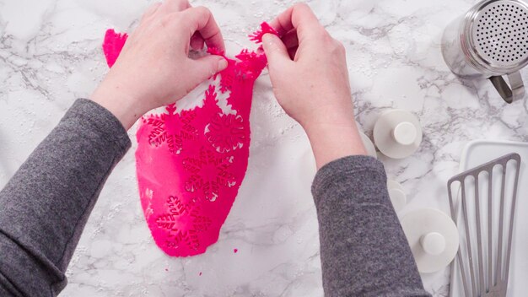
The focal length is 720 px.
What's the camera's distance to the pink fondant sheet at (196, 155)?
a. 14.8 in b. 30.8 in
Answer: b.
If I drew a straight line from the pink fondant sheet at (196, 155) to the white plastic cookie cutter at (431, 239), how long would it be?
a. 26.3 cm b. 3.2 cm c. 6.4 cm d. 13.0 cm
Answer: a.
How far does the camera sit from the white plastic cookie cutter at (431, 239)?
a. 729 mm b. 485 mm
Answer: a.
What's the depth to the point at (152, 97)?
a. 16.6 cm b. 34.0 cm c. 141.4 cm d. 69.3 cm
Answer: d.
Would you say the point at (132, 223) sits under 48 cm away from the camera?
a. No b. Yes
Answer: a.
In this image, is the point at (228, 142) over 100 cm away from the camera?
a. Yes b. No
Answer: b.
